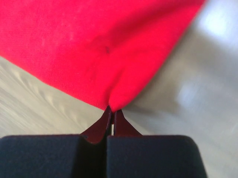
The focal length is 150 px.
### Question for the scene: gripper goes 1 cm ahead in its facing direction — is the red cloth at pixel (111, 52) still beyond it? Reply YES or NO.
YES

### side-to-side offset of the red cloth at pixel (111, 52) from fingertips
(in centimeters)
0.1 cm to the left

